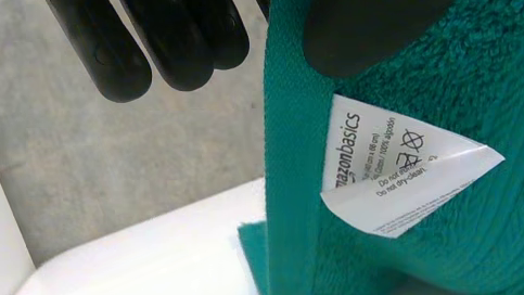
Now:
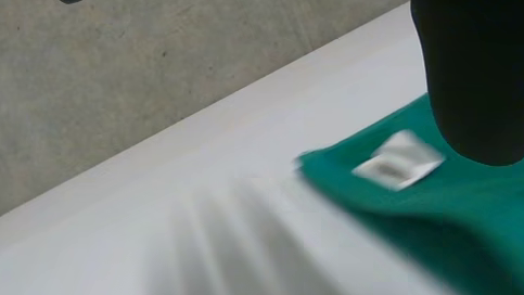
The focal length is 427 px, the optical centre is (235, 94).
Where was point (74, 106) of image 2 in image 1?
[156, 148]
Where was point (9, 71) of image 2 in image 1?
[100, 104]
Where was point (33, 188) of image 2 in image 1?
[103, 226]
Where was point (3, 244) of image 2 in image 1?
[70, 283]
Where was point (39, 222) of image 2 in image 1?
[108, 266]
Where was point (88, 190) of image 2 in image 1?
[161, 238]
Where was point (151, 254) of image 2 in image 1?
out of view
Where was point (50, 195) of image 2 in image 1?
[119, 237]
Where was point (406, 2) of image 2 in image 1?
hidden
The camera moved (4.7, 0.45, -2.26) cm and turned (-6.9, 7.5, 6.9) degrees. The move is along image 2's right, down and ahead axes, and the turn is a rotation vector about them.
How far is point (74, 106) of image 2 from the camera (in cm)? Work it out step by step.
In image 1: (156, 148)
Lens distortion: small
With the camera's turn undone = (156, 148) rotated by (6.9, -7.5, -6.9) degrees = (102, 110)
Disparity in x = 102 - 74 = 28 px
Pixels from centre = 102 - 235 = -133 px
Depth = (focal length * move right - pixels from centre * move ahead) / disparity = (427 * 4.7 - (-133) * (-2.26)) / 28 = (2006.9 - 300.58) / 28 = 1706.32 / 28 = 60.9 cm
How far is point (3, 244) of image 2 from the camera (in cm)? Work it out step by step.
In image 1: (70, 283)
Lens distortion: small
With the camera's turn undone = (70, 283) rotated by (6.9, -7.5, -6.9) degrees = (34, 255)
Disparity in x = 34 - 3 = 31 px
Pixels from centre = 34 - 235 = -201 px
Depth = (focal length * move right - pixels from centre * move ahead) / disparity = (427 * 4.7 - (-201) * (-2.26)) / 31 = (2006.9 - 454.26) / 31 = 1552.64 / 31 = 50.1 cm
